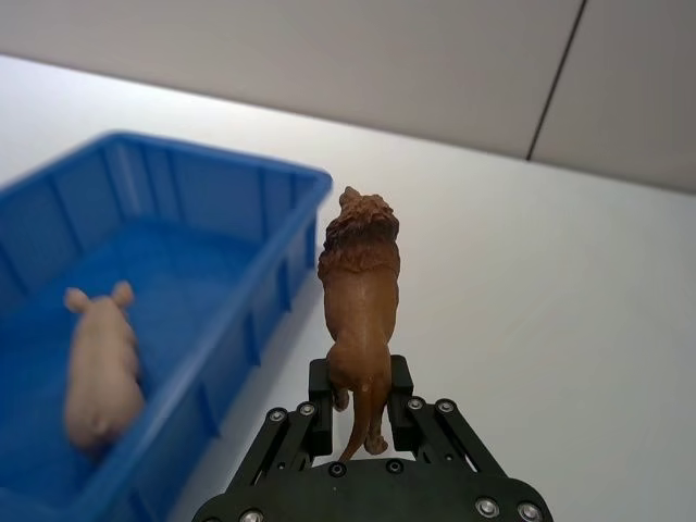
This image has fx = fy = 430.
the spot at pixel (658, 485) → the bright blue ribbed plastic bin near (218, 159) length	325 mm
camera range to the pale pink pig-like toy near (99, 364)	183 mm
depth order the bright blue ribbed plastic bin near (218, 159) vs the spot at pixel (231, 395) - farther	the bright blue ribbed plastic bin near (218, 159)
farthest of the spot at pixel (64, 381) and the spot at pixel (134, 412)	the spot at pixel (64, 381)
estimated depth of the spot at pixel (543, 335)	293 mm
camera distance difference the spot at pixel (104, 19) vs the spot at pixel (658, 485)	353 mm
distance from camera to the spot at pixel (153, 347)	259 mm
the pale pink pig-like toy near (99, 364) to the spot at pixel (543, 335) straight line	266 mm
